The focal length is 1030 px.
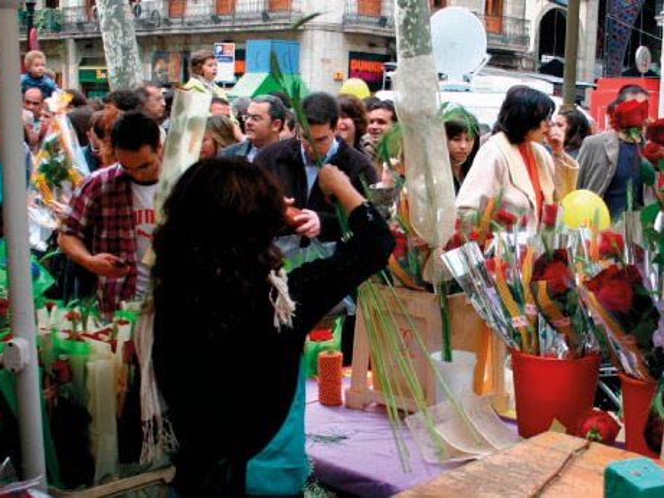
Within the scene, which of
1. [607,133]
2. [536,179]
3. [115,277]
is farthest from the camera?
[607,133]

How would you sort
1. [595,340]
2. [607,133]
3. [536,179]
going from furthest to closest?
[607,133], [536,179], [595,340]

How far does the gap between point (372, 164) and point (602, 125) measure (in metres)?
10.3

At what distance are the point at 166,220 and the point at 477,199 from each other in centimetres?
181

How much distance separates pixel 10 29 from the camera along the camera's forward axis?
2235 mm

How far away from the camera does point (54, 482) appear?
2556mm

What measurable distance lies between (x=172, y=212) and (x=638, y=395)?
1.21m

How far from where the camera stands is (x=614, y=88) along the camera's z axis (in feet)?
50.5

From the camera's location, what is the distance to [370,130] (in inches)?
215

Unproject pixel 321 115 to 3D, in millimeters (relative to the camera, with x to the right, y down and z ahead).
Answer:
(-36, -499, 3863)

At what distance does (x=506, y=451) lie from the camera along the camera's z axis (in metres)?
1.96

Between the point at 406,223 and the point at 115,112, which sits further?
the point at 115,112

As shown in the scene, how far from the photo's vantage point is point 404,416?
3.03m

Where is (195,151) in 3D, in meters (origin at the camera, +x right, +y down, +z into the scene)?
(-0.34, -0.24, 2.62)

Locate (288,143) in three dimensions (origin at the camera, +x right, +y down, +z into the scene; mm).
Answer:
(-163, -405, 3955)

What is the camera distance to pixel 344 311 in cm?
339

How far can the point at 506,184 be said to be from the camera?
13.0 feet

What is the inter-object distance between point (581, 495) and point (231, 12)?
92.1ft

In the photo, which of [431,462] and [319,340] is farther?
[319,340]

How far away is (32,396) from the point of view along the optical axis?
2.35 m

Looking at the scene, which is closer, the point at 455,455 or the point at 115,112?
the point at 455,455

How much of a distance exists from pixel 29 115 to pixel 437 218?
3790 millimetres

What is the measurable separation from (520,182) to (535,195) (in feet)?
0.39
